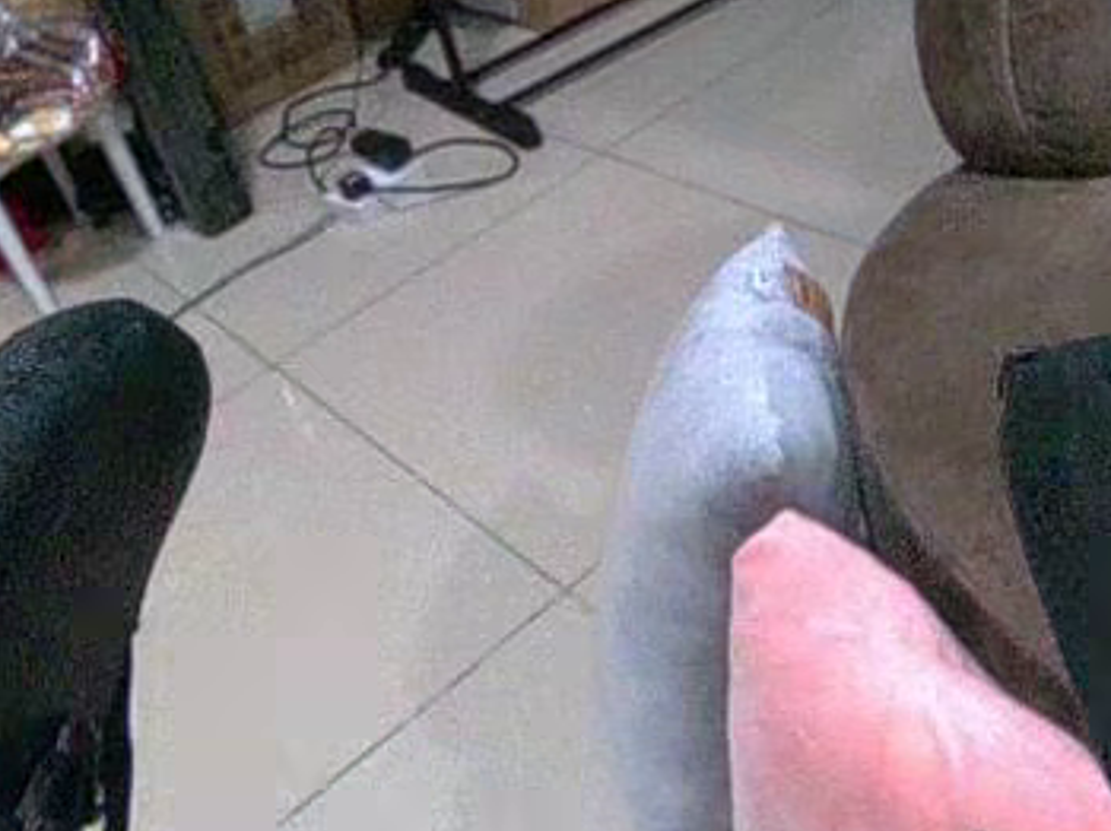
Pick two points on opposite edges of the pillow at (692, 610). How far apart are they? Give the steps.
True span ~ 38.8 cm
Endpoints: (623, 788), (819, 289)
Apparent span = sqrt((819 - 623)**2 + (788 - 289)**2) = 536 px
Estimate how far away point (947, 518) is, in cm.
67.3
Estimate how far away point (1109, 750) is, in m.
0.09
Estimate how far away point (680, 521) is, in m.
0.79
